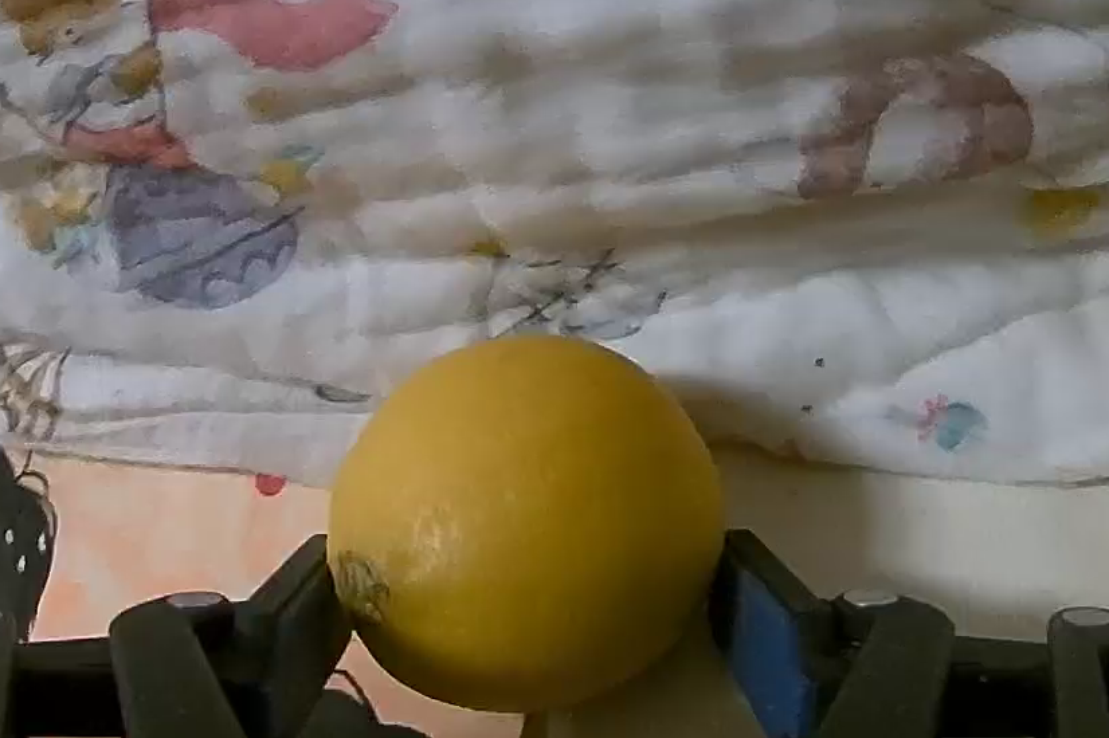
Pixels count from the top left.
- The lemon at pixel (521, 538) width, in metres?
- I'd put it at 0.050 m.
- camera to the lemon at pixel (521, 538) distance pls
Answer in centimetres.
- Its depth is about 11.6 cm.
